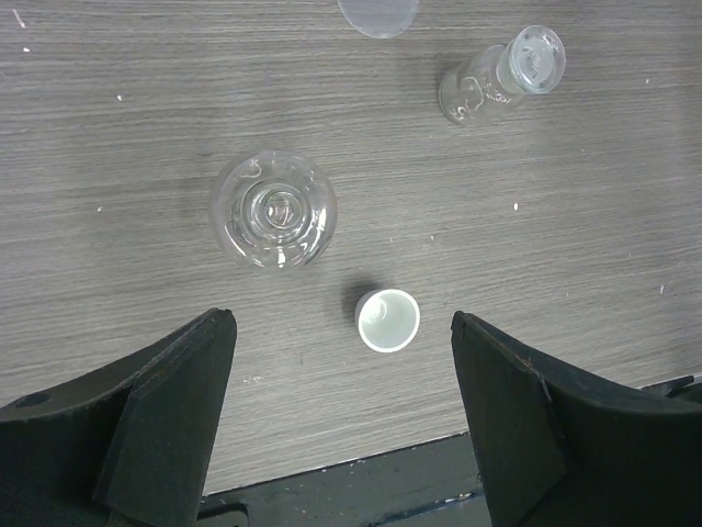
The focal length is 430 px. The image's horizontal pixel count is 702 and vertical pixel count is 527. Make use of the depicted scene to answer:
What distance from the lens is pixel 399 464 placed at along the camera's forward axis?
14.16 inches

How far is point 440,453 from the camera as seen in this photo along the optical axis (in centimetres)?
36.9

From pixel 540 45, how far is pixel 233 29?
19.7cm

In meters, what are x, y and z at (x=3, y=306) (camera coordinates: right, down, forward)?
(-0.222, 0.026, 0.271)

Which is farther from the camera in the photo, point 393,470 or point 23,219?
point 393,470

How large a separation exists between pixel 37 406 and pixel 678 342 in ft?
1.727

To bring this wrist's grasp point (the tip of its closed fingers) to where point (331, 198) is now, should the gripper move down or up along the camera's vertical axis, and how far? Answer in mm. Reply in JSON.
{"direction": "up", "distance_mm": 61}

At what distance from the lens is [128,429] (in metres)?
0.076

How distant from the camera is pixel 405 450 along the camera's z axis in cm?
36.0

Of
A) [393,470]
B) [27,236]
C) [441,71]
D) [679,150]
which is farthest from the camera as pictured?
[679,150]

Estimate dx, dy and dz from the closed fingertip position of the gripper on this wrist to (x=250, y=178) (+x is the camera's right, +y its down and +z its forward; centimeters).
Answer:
(-5.5, -6.9, 10.0)

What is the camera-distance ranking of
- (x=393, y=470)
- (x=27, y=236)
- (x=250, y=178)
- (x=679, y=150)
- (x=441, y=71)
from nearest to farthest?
(x=250, y=178), (x=27, y=236), (x=441, y=71), (x=393, y=470), (x=679, y=150)

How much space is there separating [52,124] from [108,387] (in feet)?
0.857

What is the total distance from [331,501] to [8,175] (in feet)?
1.071

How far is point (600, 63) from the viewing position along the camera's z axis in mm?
368

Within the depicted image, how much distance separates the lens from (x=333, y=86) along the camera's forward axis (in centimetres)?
31.1

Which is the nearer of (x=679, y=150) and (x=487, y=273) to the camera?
(x=487, y=273)

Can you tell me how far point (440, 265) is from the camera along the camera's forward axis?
0.349 metres

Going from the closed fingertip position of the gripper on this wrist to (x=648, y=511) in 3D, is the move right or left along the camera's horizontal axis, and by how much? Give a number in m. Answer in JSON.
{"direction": "right", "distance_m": 0.043}

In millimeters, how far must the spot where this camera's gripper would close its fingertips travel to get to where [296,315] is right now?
179

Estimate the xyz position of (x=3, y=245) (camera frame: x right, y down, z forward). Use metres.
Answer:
(-0.219, -0.013, 0.268)

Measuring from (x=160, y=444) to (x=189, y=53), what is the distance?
0.894ft

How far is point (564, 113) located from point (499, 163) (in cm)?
7.6

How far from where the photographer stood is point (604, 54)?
14.49 inches

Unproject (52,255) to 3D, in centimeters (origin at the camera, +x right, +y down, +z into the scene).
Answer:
(-19.4, -0.7, 27.5)

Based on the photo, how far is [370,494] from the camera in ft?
1.167

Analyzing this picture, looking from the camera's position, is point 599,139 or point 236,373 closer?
point 236,373
